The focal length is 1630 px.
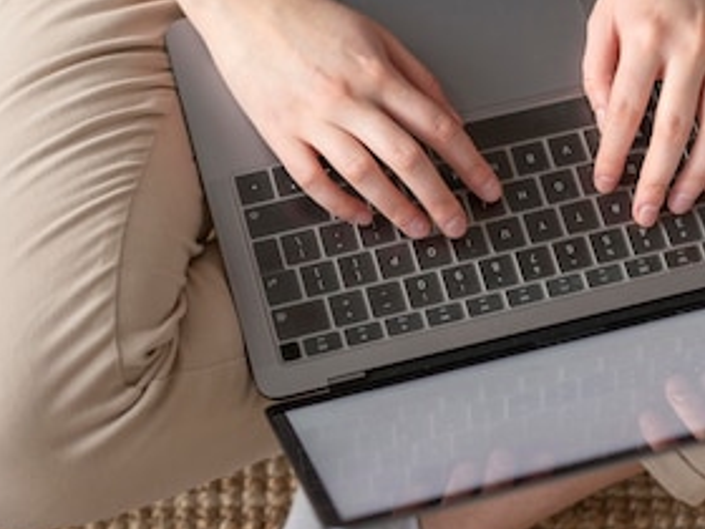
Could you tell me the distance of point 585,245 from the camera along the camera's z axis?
870mm

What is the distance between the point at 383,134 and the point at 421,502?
0.21 m

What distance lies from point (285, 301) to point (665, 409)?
0.69 feet

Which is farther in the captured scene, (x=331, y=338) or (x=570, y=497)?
(x=570, y=497)

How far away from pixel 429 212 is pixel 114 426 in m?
0.20

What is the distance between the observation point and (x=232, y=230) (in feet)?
2.87

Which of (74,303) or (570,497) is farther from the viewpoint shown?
(570,497)

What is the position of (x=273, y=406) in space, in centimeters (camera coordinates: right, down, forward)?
(-4, 7, 84)

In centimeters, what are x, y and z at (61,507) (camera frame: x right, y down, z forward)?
(-16, 14, 91)

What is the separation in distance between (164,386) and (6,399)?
8 centimetres

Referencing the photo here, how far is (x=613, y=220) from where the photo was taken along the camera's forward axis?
0.87 meters

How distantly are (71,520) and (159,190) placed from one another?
0.20m

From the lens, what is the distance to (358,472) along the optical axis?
74 cm

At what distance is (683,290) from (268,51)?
0.25 m

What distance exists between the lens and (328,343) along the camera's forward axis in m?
0.85

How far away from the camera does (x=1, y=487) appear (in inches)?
34.9

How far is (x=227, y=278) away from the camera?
0.87m

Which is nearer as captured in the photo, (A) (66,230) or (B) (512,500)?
(A) (66,230)

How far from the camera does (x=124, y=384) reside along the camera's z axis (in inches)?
33.8

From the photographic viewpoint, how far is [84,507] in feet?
3.00

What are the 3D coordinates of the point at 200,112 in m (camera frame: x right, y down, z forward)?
(-0.08, -0.08, 0.90)
